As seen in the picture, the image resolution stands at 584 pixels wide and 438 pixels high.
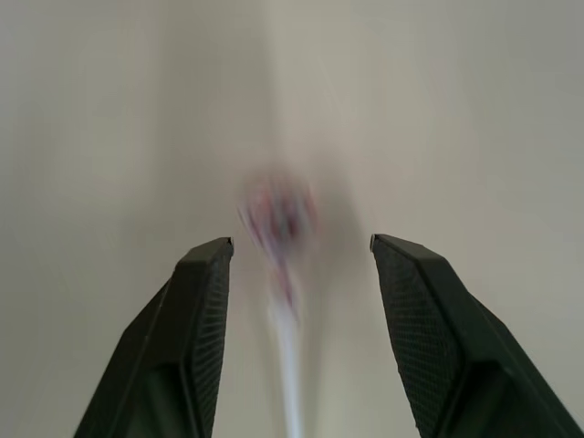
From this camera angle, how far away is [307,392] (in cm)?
11.2

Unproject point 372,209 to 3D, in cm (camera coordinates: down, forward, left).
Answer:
(-0.3, 13.1, -3.1)

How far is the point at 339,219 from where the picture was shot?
0.425 ft

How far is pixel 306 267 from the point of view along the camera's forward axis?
12.2 cm

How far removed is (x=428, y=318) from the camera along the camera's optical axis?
66 mm

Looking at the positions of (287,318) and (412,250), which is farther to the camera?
(287,318)

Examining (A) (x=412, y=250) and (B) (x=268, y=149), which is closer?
(A) (x=412, y=250)

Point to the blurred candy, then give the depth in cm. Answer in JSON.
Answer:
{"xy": [278, 213], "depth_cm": 13.0}

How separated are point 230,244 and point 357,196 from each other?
0.191ft

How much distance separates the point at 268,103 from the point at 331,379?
0.11 m

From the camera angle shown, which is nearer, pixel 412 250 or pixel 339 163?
pixel 412 250

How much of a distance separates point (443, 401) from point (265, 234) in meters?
0.08

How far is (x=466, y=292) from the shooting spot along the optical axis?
0.07 metres

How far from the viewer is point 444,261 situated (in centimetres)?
7.4

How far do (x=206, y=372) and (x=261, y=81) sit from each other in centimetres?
12.4

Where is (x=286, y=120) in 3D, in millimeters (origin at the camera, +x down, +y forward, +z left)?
(-40, 148, 0)

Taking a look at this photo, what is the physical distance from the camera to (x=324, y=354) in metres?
0.12

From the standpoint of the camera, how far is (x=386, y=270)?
0.09 metres
